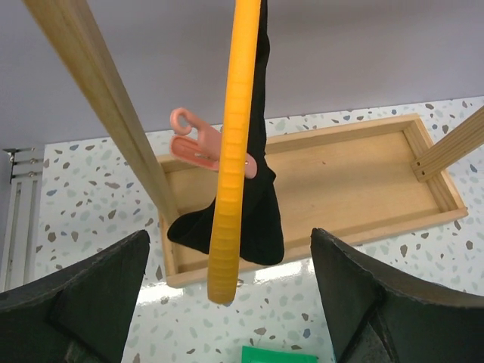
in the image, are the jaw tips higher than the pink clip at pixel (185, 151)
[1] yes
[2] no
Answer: [2]
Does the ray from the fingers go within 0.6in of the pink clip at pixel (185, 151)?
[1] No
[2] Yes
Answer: [1]
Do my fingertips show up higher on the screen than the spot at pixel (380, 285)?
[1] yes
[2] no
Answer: [1]
